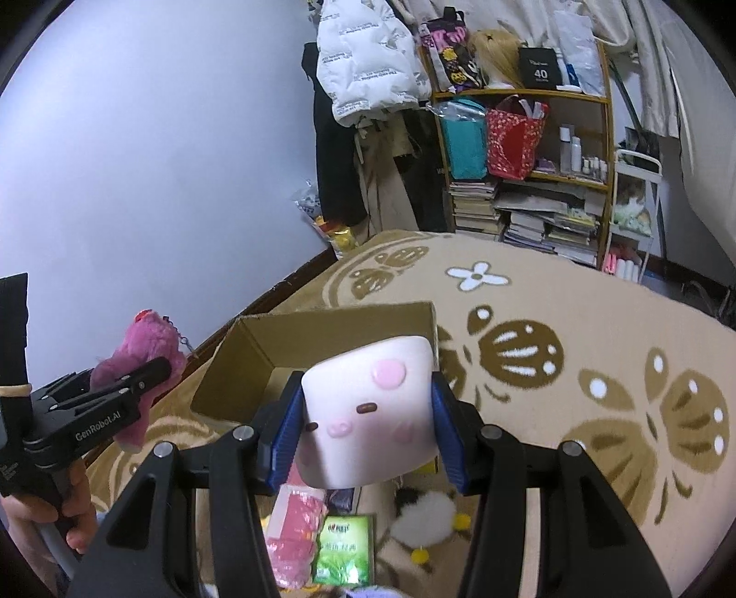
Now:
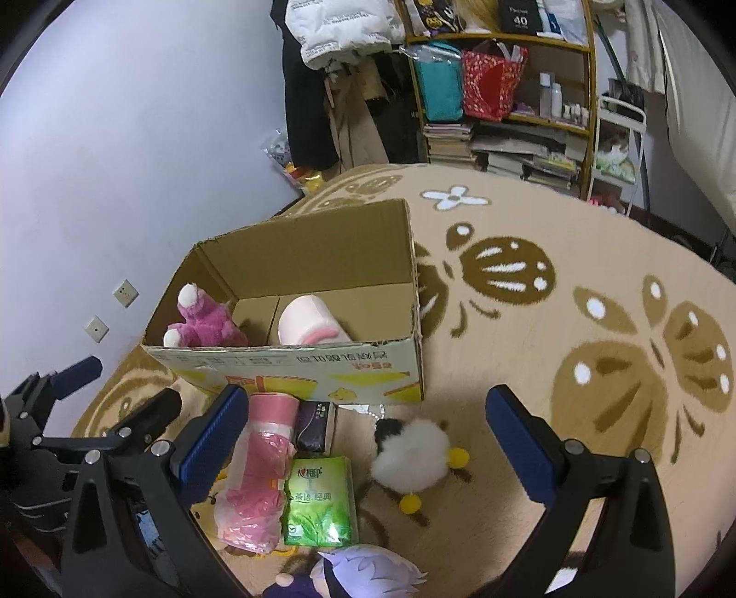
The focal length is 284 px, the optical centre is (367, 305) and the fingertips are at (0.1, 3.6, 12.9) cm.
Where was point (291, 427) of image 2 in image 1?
[324, 491]
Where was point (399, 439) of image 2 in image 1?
[415, 507]
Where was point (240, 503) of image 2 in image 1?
[279, 550]
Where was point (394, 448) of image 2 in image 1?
[410, 513]
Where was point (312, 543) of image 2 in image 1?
[335, 582]
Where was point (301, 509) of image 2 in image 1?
[329, 556]
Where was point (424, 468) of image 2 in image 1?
[433, 529]
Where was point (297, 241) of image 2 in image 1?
[334, 327]
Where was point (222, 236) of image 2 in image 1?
[264, 315]
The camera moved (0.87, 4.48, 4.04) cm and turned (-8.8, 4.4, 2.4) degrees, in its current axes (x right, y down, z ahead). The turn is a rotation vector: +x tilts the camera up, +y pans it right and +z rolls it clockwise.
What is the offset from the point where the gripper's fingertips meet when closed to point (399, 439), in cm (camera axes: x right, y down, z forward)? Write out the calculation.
Same point in image 1: (415, 507)
Lens distortion: too large to triangulate
Depth by eye ≈ 18.0 cm
Right of the camera ≈ 2.2 cm
Down from the camera ≈ 9.3 cm
From the fingertips = (right, down, depth) - fingertips = (2.2, 9.3, 18.0) - (0.1, 3.6, 12.9) = (2.1, 5.7, 5.1) cm
Between the fingers? no
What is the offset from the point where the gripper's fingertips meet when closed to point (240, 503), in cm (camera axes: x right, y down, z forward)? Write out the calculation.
Same point in image 1: (279, 550)
Lens distortion: too large to triangulate
Depth by eye ≈ 14.5 cm
Right of the camera ≈ -8.7 cm
Down from the camera ≈ 13.6 cm
From the fingertips = (right, down, depth) - fingertips = (-8.7, 13.6, 14.5) - (0.1, 3.6, 12.9) = (-8.8, 10.0, 1.6) cm
Between the fingers? no
